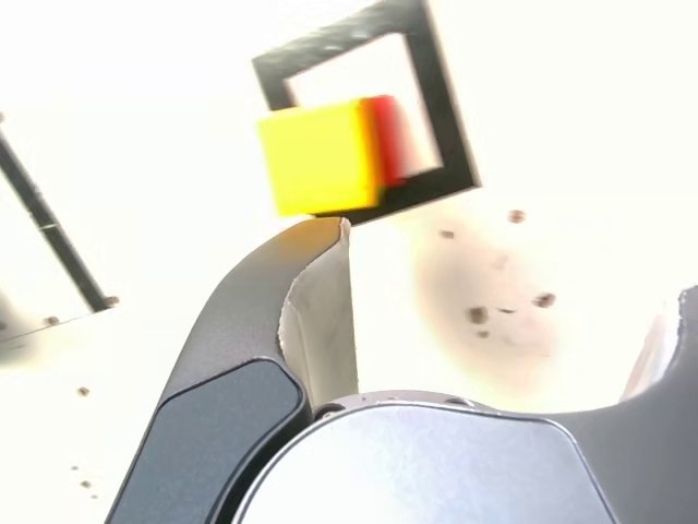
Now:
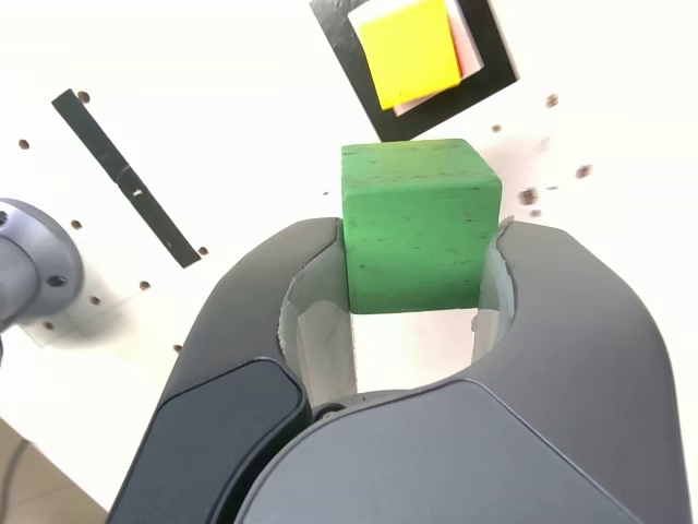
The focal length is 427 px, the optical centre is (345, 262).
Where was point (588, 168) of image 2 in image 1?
[550, 298]
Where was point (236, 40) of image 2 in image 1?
[161, 86]
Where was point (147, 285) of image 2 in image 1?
[56, 321]
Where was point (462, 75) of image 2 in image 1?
[414, 169]
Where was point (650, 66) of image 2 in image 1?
[638, 199]
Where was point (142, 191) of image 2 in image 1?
[54, 226]
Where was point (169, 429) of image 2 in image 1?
on the gripper
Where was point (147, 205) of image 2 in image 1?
[59, 242]
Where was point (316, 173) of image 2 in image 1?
[240, 243]
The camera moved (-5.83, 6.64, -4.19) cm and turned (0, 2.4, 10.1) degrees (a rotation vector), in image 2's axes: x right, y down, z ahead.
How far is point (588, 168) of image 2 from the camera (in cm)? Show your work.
In image 1: (550, 298)
Lens distortion: small
With the camera's turn undone = (550, 298) rotated by (0, -2.4, -10.1) degrees = (532, 263)
Parallax in y = 263 - 168 = 95 px
Pixels from centre = 263 - 262 = 1 px
Depth = (focal length * move down - pixels from centre * move ahead) / parallax = (427 * 6.64 - 1 * (-4.19)) / 95 = (2835.28 - (-4.19)) / 95 = 2839.47 / 95 = 29.9 cm
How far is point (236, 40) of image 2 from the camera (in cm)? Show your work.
In image 1: (161, 86)
Lens distortion: small
With the camera's turn undone = (161, 86) rotated by (0, -2.4, -10.1) degrees = (111, 120)
Parallax in x = 111 - 236 = -125 px
Pixels from centre = 111 - 345 = -234 px
Depth = (focal length * move right - pixels from centre * move ahead) / parallax = (427 * (-5.83) - (-234) * (-4.19)) / (-125) = (-2489.41 - 980.46) / (-125) = -3469.87 / (-125) = 27.8 cm
